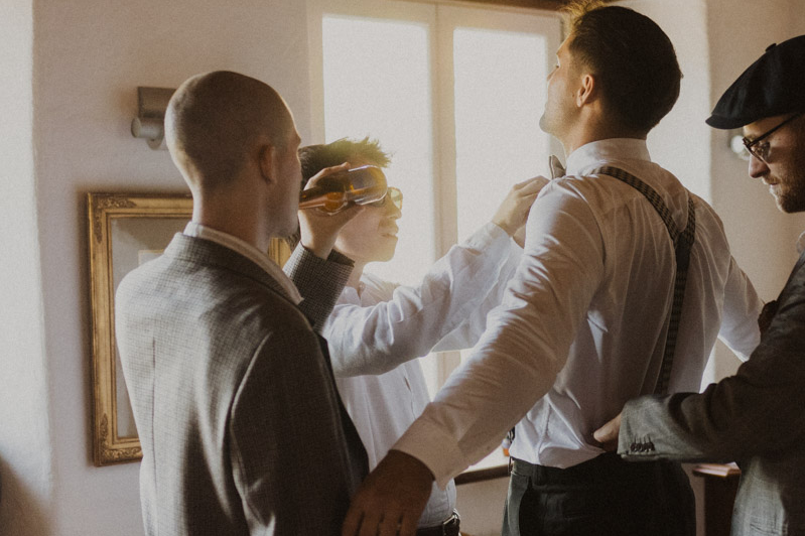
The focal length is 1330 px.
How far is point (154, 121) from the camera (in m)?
2.916
